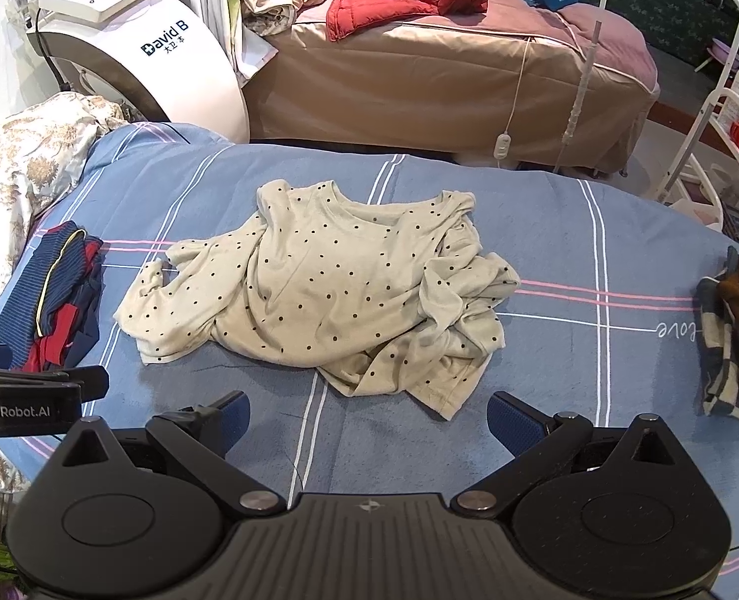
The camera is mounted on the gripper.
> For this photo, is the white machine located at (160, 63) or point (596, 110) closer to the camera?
the white machine located at (160, 63)
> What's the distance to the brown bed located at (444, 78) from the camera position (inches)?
38.4 inches
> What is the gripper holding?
Nothing
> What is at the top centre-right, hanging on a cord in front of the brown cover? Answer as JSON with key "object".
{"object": "small white switch or controller"}
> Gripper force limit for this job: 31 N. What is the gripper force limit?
The gripper force limit is 31 N.
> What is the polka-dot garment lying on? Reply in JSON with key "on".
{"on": "blue striped sheet"}
